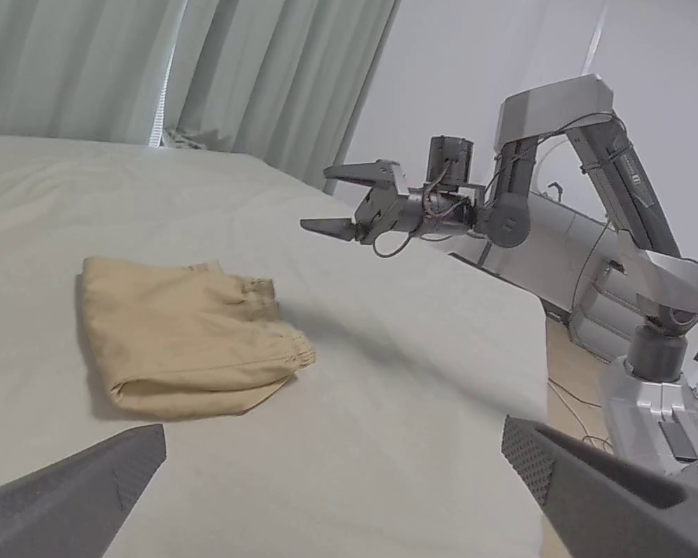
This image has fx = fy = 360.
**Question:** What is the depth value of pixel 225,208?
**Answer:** 87 cm

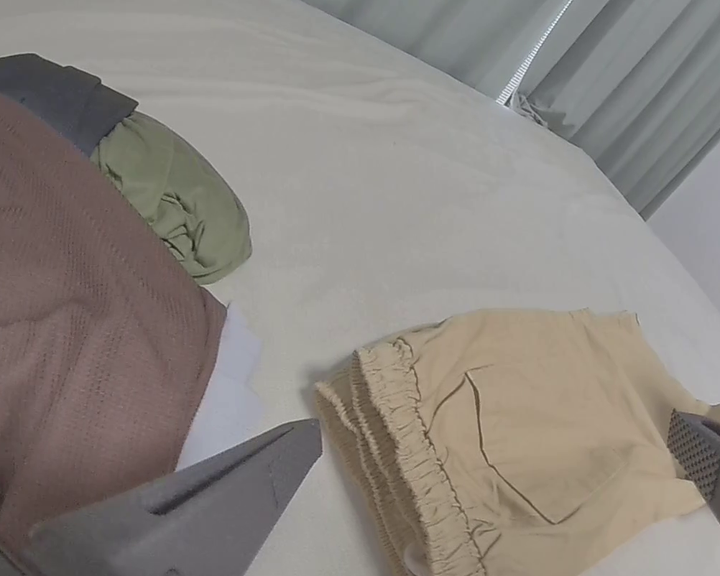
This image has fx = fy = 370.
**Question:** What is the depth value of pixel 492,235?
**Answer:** 47 cm

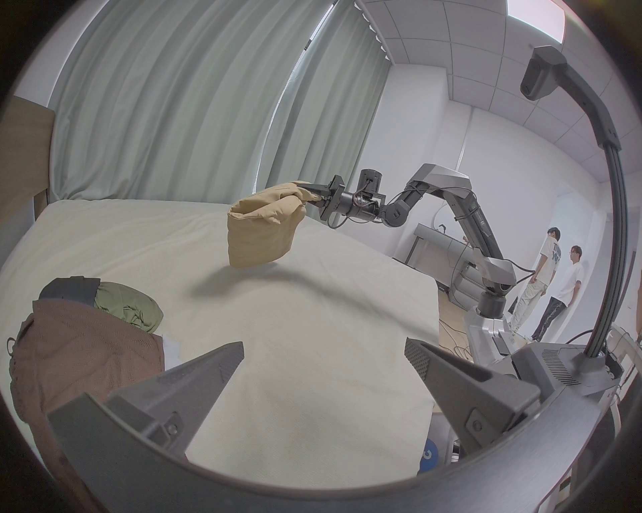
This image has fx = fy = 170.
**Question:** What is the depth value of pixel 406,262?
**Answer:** 248 cm

